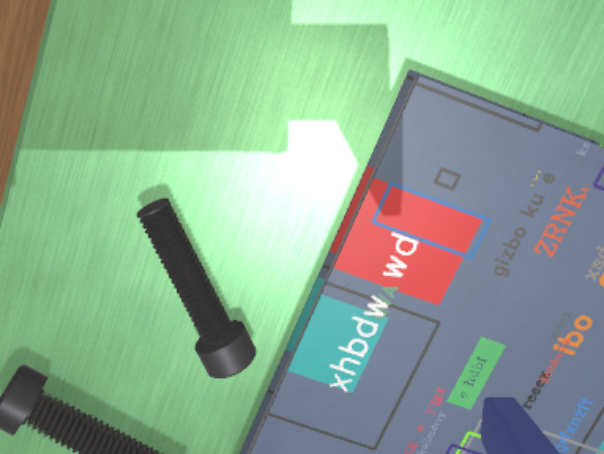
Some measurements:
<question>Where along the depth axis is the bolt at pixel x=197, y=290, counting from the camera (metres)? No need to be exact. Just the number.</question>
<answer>0.19</answer>
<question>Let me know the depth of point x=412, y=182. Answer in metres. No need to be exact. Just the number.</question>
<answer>0.19</answer>
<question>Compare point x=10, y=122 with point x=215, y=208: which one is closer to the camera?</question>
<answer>point x=215, y=208</answer>
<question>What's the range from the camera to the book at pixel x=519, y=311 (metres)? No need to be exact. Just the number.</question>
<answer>0.20</answer>
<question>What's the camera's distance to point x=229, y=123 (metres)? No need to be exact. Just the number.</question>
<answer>0.19</answer>
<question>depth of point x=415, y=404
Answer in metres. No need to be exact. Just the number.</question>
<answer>0.21</answer>
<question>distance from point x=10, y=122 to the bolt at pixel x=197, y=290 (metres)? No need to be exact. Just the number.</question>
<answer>0.80</answer>
